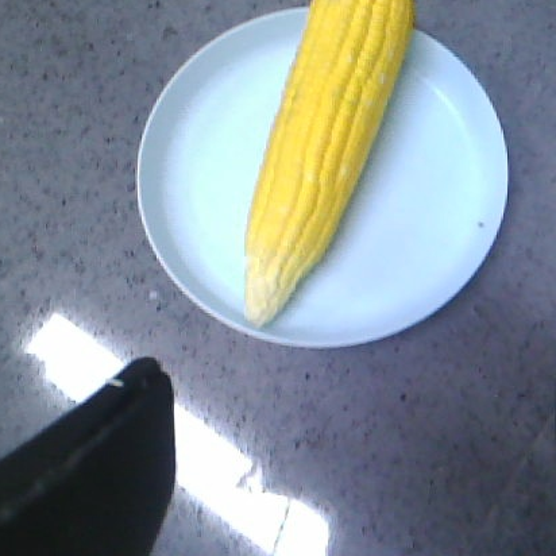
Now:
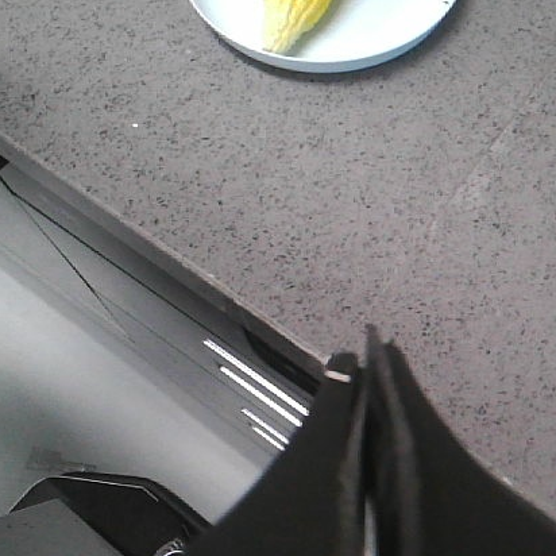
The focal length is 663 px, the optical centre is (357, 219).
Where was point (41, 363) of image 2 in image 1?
hidden
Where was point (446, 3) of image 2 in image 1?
[481, 226]
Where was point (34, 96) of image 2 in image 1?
out of view
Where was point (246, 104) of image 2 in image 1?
[228, 379]
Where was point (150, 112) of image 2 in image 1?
hidden
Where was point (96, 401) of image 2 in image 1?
hidden
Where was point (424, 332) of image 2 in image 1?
out of view
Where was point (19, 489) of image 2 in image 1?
hidden
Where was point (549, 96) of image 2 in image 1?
out of view
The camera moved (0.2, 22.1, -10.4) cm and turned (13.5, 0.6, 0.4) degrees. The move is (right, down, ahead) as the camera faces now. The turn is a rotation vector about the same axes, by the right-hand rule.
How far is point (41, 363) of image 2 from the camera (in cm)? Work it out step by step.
Match in image 1: hidden, so can't triangulate
Depth by eye: about 113.0 cm
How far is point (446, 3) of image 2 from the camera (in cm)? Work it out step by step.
Match in image 1: (481, 226)
Lens distortion: small
With the camera's turn undone = (481, 226) rotated by (-13.5, -0.6, -0.4) degrees = (478, 385)
Parallax in y = 385 - 3 = 382 px
Pixels from centre = 385 - 219 = 166 px
Depth = (focal length * move down - pixels from centre * move ahead) / parallax = (663 * 22.1 - 166 * (-10.4)) / 382 = (14652.3 - (-1726.4)) / 382 = 16378.7 / 382 = 42.9 cm
